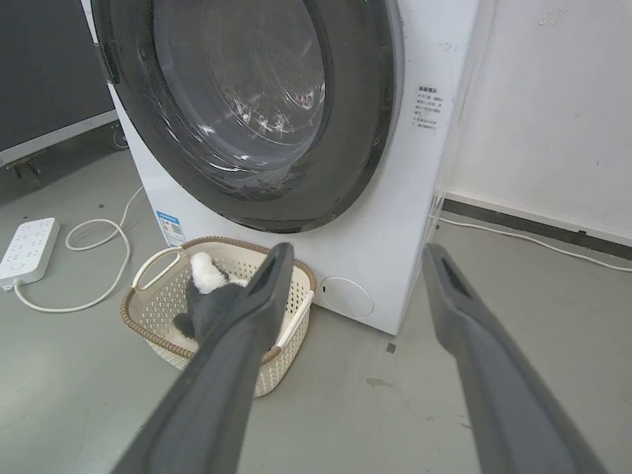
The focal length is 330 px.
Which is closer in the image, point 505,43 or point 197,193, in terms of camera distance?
point 197,193

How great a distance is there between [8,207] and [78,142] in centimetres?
49.3

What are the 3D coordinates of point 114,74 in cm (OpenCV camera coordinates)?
(-31.8, -25.8, 53.1)

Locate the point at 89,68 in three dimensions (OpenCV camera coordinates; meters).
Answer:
(-0.757, -0.565, 1.129)

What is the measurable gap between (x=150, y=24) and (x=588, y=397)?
3.202 feet

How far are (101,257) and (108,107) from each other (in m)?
0.660

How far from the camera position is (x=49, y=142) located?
109.1 centimetres

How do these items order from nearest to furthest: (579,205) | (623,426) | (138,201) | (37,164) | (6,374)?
(623,426), (6,374), (579,205), (138,201), (37,164)

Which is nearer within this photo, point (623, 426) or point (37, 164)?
point (623, 426)

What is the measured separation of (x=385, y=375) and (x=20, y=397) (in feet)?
2.140

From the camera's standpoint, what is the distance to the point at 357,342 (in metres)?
0.664

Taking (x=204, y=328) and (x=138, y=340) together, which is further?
(x=138, y=340)

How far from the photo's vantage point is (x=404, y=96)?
366 mm

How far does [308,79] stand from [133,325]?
45.1 centimetres

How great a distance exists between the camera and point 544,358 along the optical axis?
60.9 cm

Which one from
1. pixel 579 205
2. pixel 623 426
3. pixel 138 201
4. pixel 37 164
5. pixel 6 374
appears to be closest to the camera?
pixel 623 426

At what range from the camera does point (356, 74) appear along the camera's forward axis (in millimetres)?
342

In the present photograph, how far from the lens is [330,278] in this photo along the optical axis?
24.39 inches

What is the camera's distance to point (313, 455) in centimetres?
51.0

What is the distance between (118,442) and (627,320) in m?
1.043

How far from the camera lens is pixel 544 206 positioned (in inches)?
33.41

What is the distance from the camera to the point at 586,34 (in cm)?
61.1

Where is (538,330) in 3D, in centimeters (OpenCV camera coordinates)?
(48.7, 20.6, 66.1)
